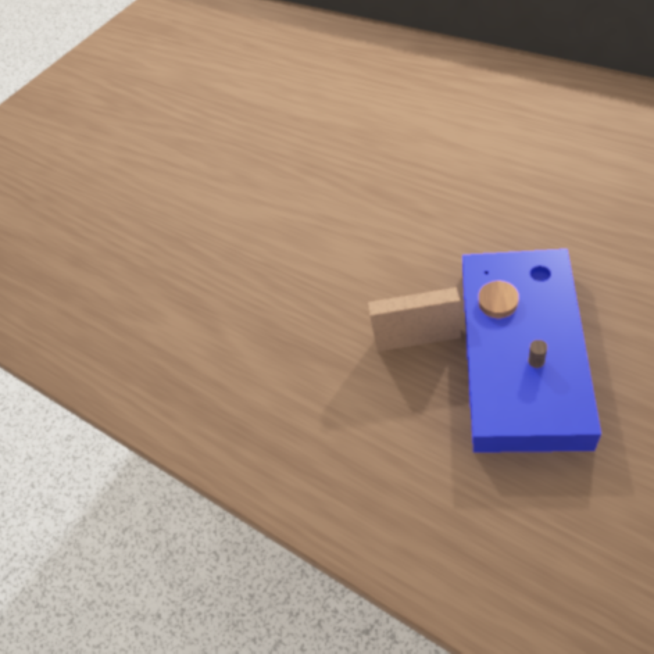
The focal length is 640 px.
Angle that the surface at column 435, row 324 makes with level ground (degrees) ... 90 degrees
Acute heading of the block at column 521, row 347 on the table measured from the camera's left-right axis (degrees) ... 86 degrees
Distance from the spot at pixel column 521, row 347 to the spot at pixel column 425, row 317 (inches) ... 3.8 inches
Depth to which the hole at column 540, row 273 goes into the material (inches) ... 0.4 inches
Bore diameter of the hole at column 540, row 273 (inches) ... 0.9 inches
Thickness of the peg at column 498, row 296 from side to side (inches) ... 1.6 inches
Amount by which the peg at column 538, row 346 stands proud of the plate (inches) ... 1.0 inches
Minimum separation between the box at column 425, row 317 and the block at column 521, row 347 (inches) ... 0.2 inches
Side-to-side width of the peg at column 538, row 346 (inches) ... 0.6 inches
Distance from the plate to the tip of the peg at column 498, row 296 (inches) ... 0.4 inches
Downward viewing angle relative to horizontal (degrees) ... 54 degrees
